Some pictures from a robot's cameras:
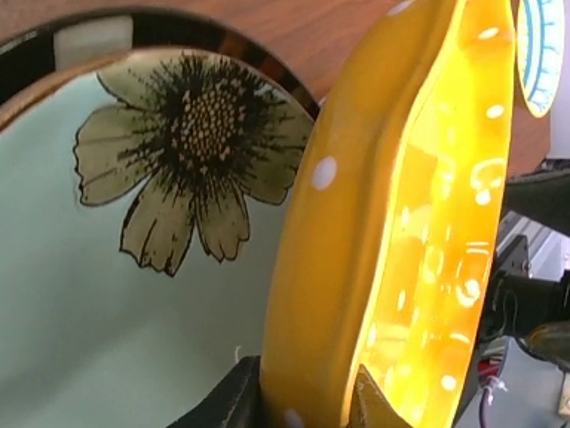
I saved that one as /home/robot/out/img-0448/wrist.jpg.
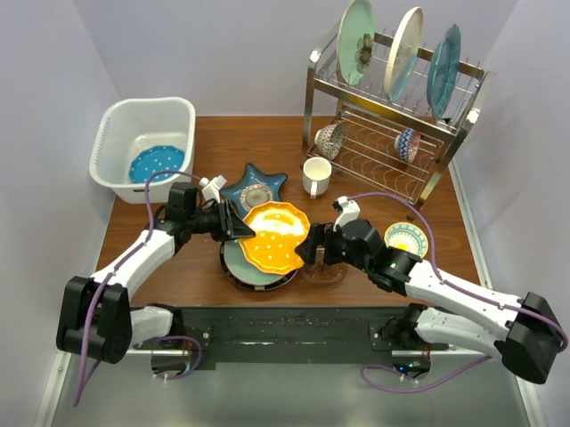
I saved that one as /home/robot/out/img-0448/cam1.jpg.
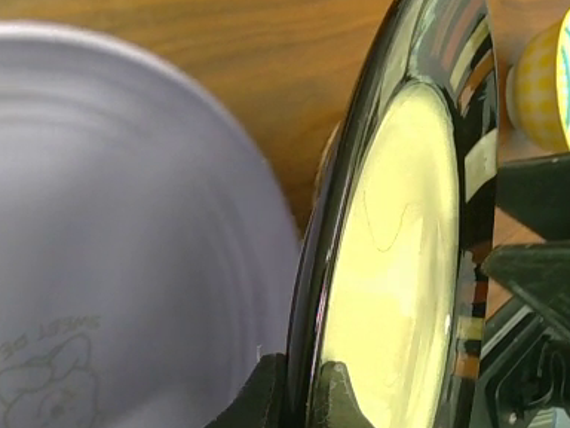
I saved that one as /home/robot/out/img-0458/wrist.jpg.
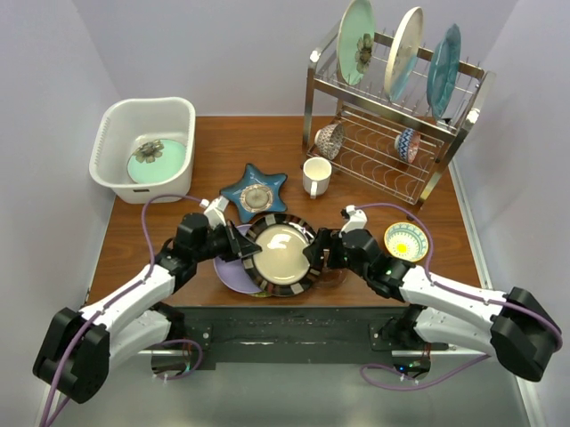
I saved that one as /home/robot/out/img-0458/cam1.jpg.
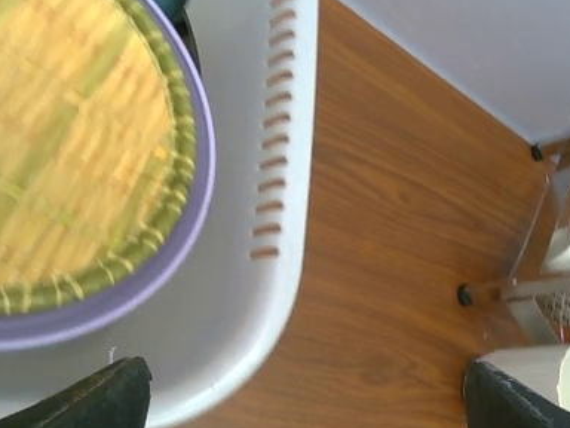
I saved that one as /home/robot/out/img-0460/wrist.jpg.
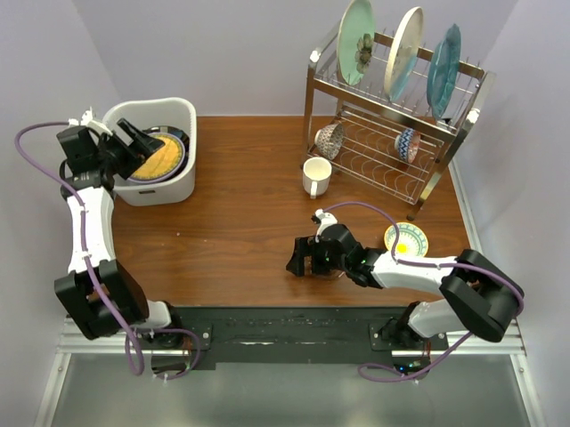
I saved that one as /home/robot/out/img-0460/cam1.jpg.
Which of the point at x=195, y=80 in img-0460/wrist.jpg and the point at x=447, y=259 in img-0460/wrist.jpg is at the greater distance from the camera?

Probably the point at x=447, y=259 in img-0460/wrist.jpg.

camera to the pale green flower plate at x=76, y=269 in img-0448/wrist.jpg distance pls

Around 17.2 cm.

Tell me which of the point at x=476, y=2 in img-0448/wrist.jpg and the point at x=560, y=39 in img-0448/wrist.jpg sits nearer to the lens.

The point at x=476, y=2 in img-0448/wrist.jpg, by the look of it.

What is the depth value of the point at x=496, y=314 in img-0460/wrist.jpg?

It's 62.0 cm away.

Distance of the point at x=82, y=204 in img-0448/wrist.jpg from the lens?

Around 17.2 cm.

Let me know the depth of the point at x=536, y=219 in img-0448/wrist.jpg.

About 30.2 cm from the camera.

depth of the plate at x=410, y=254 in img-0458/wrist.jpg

Roughly 20.9 cm from the viewpoint.

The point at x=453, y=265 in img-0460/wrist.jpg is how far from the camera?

Maybe 59.3 cm.

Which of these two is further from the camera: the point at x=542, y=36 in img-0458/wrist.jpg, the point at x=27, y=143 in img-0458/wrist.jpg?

The point at x=542, y=36 in img-0458/wrist.jpg lies farther out.

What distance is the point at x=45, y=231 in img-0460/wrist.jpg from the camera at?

Somewhere near 25.2 cm.

